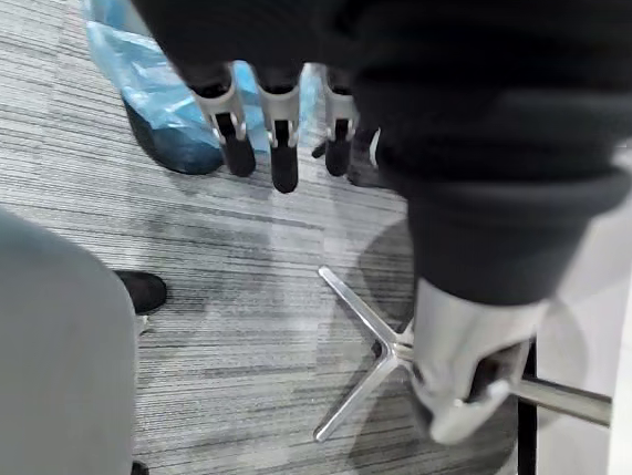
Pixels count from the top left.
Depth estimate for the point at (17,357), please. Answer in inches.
3.7in
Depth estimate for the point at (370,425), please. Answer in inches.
26.7in
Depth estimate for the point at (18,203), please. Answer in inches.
18.3in
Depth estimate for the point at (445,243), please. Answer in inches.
2.2in
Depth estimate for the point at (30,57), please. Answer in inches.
19.3in
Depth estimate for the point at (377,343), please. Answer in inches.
27.9in
